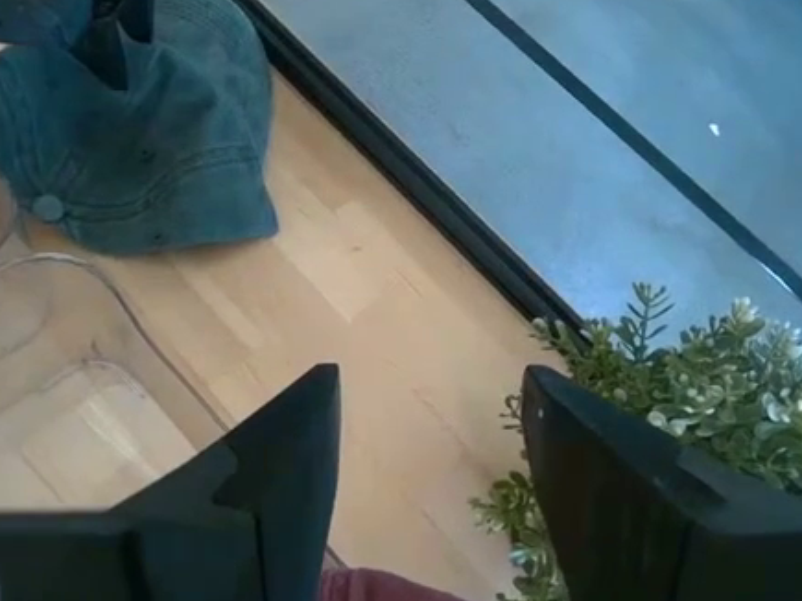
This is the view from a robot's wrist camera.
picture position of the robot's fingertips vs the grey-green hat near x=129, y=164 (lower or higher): lower
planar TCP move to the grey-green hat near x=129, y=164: 16.5 cm to the left; 0.8 cm up
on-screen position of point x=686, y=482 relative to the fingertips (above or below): below
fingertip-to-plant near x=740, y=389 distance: 14.5 cm
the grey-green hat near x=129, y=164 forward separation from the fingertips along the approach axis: 28.1 cm
